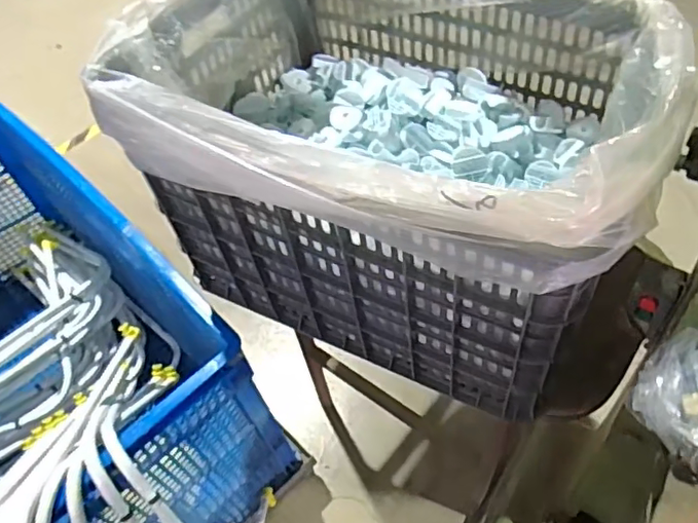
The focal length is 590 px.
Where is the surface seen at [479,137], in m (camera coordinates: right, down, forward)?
(0.185, -0.176, 0.819)

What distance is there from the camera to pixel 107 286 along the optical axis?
5.112 feet

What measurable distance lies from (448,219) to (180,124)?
0.992 feet

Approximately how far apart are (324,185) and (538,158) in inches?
14.90

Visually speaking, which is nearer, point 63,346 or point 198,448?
point 198,448

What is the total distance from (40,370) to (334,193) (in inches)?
46.99

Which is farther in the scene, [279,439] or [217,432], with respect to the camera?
[279,439]

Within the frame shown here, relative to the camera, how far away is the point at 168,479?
102.5 cm

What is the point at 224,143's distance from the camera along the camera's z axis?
0.613 meters

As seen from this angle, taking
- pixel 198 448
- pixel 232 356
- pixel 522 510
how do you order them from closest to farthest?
1. pixel 232 356
2. pixel 198 448
3. pixel 522 510

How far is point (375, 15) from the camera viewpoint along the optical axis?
0.929 m

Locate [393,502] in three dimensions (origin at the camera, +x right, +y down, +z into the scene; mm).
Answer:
(115, 604, 1488)

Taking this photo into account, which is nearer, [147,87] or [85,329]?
[147,87]

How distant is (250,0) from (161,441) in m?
0.678

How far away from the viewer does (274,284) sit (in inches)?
33.96

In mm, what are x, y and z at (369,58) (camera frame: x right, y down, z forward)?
(37, -343, 1000)

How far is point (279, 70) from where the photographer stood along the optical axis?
1.016 meters

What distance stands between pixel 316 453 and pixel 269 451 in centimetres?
25.6

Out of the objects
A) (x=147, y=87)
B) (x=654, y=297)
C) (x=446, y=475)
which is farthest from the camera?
(x=446, y=475)

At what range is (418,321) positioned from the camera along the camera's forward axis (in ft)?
2.383

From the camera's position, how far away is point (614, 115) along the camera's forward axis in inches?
23.37

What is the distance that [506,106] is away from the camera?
2.736ft

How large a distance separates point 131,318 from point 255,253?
3.086 ft
